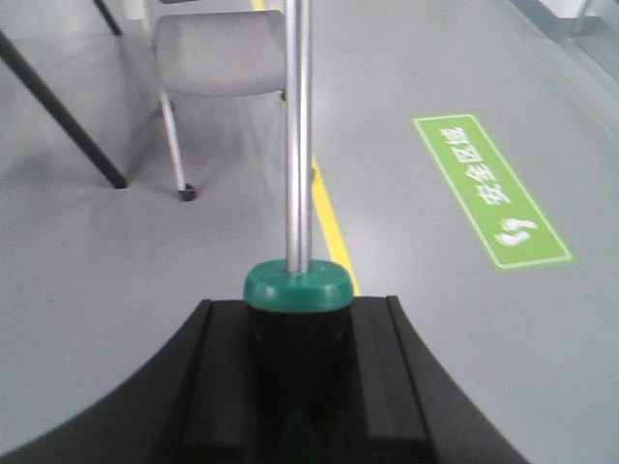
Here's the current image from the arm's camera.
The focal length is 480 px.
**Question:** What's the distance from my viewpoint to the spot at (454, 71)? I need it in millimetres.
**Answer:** 2222 millimetres

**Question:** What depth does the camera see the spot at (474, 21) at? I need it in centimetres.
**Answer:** 254.7 centimetres

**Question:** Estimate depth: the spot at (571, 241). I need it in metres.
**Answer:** 1.590 metres

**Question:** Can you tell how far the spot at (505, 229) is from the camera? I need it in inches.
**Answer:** 63.1 inches

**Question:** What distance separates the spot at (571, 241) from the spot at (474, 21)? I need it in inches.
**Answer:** 57.4 inches

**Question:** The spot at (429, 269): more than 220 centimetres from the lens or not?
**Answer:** No

